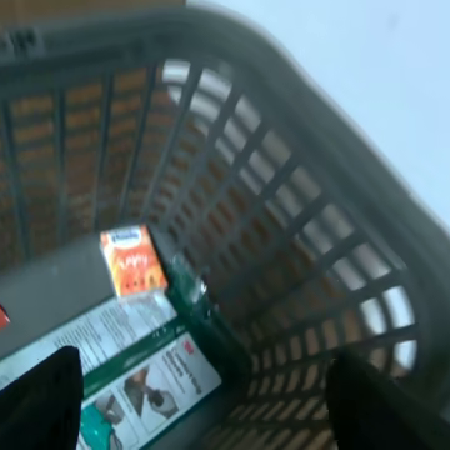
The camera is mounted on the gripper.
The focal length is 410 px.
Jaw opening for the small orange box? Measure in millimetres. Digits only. 51
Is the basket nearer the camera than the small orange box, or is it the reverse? basket
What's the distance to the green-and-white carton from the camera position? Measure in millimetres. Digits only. 378
